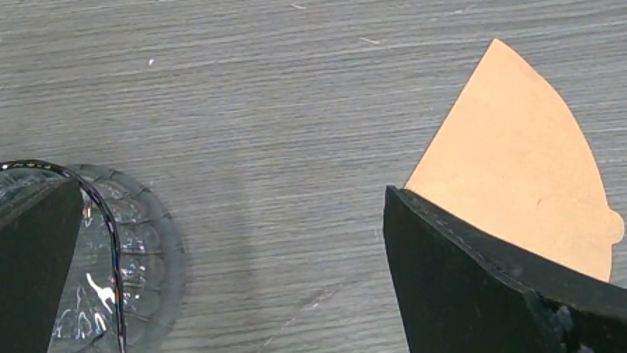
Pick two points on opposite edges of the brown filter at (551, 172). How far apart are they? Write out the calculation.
Actual size ~ 10.4 cm
Endpoints: (450, 112), (618, 213)
Size in the image = sqrt((618 - 450)**2 + (213 - 112)**2) = 196 px
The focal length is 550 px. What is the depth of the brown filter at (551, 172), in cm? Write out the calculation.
Depth = focal length * actual size / size in the image = 550 * 10.4 / 196 = 29.2 cm
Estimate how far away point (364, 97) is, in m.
0.317
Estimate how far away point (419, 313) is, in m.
0.121
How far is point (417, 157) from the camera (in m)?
0.306
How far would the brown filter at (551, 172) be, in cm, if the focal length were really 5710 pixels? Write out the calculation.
Depth = focal length * actual size / size in the image = 5710 * 10.4 / 196 = 303.0 cm
